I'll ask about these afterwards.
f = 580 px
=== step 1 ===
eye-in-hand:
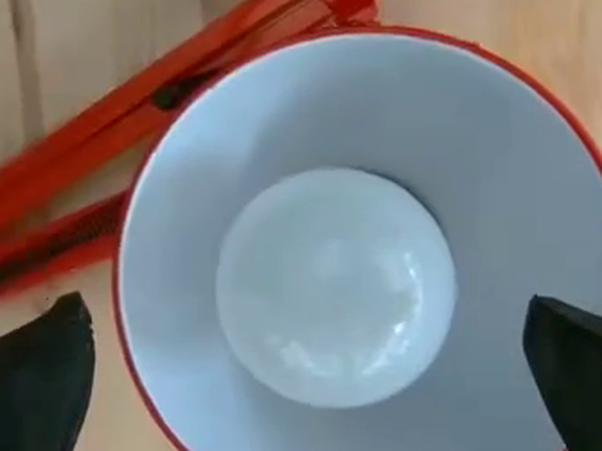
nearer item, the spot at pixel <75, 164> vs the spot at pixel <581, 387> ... the spot at pixel <581, 387>
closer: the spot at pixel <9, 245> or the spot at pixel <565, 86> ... the spot at pixel <9, 245>
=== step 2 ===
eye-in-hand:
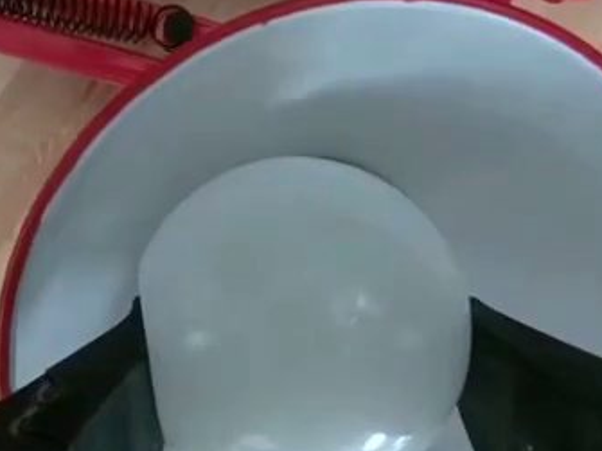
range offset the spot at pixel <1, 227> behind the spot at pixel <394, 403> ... 105 mm
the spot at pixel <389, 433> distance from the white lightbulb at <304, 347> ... 18 mm
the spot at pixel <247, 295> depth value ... 90 mm
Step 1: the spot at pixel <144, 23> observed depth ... 260 mm
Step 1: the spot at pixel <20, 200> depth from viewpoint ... 229 mm
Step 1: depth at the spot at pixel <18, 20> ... 256 mm
